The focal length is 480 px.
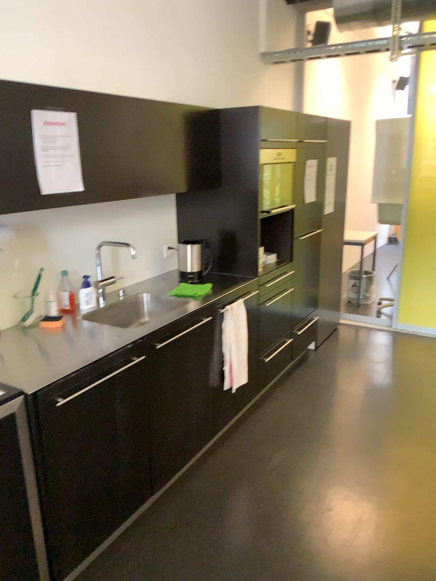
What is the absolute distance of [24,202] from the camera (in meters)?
1.76

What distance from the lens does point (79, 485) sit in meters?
1.79

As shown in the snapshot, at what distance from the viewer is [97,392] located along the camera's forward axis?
1801 millimetres

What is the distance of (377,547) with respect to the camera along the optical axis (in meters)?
2.04

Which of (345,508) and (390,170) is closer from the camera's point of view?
(345,508)

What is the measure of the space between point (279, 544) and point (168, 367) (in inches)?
35.2

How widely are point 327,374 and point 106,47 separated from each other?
104 inches

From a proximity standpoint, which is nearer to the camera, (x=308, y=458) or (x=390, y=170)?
(x=308, y=458)

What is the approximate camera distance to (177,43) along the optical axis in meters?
2.97

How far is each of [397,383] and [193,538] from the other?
2.01m

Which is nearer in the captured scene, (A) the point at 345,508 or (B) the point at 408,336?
(A) the point at 345,508

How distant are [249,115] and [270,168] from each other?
41 cm

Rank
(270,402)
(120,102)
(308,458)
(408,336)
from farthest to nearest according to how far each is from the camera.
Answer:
1. (408,336)
2. (270,402)
3. (308,458)
4. (120,102)

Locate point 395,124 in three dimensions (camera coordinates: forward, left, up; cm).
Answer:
(434, -160, 144)

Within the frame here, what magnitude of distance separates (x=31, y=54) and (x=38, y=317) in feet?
3.81

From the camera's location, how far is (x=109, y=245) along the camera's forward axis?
2.68 meters

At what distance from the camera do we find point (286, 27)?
4293 mm

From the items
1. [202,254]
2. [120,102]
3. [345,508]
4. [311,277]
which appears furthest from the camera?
[311,277]

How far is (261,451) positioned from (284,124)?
202cm

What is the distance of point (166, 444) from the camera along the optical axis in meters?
2.29

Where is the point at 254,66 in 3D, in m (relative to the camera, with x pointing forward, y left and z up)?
(3.90, -0.30, 1.77)

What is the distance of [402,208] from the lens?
421cm

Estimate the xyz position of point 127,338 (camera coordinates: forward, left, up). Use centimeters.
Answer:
(200, 37, -22)
